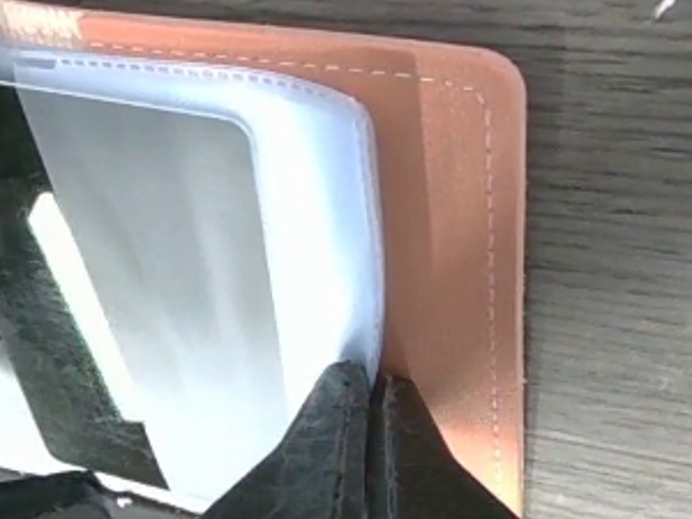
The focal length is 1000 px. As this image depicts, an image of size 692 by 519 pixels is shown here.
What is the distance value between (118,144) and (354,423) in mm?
54

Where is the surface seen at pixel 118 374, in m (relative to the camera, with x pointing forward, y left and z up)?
(0.174, 0.039, -0.020)

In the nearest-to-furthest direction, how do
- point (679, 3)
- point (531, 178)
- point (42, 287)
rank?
point (679, 3), point (531, 178), point (42, 287)

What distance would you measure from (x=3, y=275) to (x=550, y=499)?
0.097 metres

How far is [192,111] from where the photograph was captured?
0.440 ft

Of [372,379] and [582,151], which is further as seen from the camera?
[372,379]

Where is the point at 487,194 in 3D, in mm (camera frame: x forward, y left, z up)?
(125, -18, 8)

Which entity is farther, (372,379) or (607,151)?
(372,379)

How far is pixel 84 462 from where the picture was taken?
0.644 feet

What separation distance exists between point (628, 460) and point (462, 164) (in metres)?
0.054

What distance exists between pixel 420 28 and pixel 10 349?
0.104 m

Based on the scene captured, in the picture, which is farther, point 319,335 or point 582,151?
point 319,335

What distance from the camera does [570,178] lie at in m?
0.122

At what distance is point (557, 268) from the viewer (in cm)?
13.1

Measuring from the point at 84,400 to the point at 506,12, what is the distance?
110 mm

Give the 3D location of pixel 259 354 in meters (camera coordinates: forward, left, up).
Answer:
(0.158, 0.013, -0.015)

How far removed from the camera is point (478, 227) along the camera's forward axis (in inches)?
5.06

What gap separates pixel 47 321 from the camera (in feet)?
0.566

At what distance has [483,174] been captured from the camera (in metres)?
0.124

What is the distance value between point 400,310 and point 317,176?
0.024 m

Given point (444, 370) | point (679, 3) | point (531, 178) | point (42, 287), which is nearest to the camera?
point (679, 3)

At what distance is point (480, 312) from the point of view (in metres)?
0.137

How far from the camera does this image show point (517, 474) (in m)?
0.153
